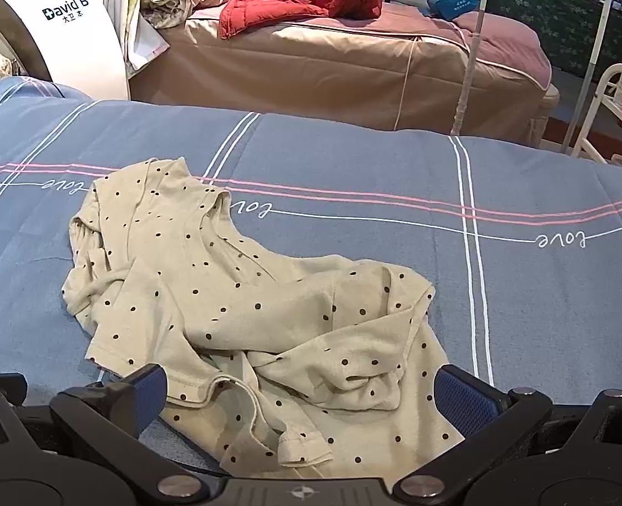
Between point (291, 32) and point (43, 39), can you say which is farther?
point (291, 32)

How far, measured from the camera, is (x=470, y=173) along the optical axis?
0.492 m

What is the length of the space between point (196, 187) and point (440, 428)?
34.5 centimetres

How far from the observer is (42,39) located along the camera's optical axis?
0.739m

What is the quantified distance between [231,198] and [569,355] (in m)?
0.373

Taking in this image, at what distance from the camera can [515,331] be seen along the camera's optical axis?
32.9 cm

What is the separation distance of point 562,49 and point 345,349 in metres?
3.486

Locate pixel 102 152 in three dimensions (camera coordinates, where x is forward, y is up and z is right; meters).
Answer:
(0.509, 0.141, -0.288)

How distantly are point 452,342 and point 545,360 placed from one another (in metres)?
0.087

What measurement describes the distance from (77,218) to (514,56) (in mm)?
1182

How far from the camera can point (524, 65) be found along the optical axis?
1014 mm

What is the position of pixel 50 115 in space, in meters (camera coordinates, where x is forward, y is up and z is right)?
(0.584, 0.241, -0.449)

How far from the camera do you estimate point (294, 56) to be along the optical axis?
43.07 inches

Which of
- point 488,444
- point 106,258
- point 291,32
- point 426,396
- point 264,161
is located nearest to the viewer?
point 488,444

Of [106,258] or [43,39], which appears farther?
[43,39]

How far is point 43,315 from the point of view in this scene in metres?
0.325

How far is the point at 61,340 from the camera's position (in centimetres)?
31.0

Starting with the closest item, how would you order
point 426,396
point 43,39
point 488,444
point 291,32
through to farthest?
point 488,444
point 426,396
point 43,39
point 291,32

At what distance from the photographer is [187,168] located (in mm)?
488

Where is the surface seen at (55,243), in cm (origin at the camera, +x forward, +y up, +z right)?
(39.0, 1.2, -27.9)

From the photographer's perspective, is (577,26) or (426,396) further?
(577,26)

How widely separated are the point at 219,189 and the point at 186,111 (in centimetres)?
23.1

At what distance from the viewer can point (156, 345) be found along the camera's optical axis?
0.281 meters
